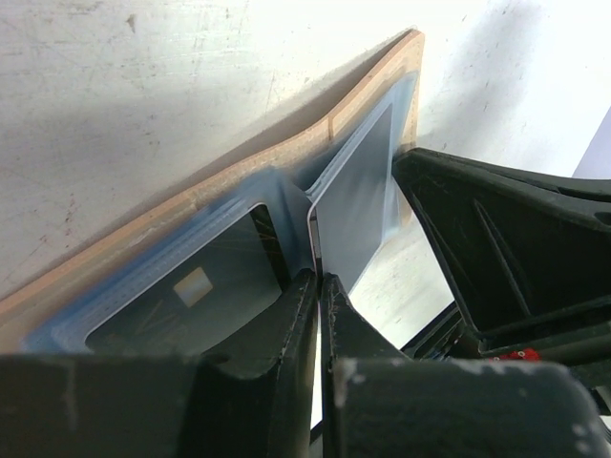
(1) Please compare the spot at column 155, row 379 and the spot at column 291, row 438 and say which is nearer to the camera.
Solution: The spot at column 155, row 379
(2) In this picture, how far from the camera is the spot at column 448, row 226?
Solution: 0.168 m
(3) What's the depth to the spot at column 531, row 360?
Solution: 0.146 m
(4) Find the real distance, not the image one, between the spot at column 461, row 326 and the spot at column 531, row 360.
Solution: 0.329 m
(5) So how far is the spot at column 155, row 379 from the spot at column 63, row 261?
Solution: 0.078 m
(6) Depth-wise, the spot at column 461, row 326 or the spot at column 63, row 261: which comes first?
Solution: The spot at column 63, row 261
